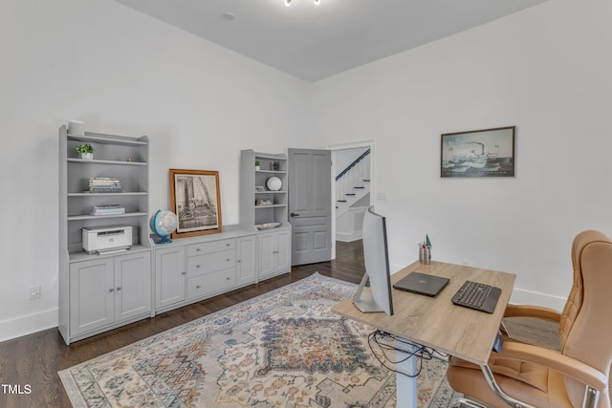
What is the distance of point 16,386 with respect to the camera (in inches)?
78.4

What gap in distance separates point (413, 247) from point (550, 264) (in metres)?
1.61

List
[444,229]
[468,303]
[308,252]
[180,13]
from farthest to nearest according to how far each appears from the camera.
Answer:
[308,252], [444,229], [180,13], [468,303]

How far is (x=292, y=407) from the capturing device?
1.82 meters

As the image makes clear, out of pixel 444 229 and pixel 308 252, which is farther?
pixel 308 252

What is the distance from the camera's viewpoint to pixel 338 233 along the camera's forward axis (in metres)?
7.49

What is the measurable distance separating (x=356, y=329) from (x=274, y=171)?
2.80 meters

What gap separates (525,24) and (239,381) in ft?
15.8

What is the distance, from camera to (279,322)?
294cm

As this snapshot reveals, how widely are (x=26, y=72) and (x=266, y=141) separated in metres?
3.02

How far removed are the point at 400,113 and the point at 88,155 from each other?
163 inches

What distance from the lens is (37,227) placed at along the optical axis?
2.78 m

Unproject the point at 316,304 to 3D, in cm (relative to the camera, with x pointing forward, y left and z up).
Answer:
(337, -13, -121)

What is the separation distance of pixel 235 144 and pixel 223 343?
2.94 metres

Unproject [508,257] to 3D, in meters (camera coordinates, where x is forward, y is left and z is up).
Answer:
(3.55, -2.56, -0.68)

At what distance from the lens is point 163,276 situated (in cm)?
317

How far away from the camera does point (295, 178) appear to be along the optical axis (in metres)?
5.11

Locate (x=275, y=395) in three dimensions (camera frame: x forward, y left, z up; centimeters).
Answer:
(193, 21, -131)

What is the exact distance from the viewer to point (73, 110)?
293cm

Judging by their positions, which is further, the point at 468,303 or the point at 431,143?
the point at 431,143

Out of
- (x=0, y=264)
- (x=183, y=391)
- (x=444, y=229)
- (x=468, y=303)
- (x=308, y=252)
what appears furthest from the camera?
(x=308, y=252)

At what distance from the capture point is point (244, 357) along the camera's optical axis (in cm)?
235
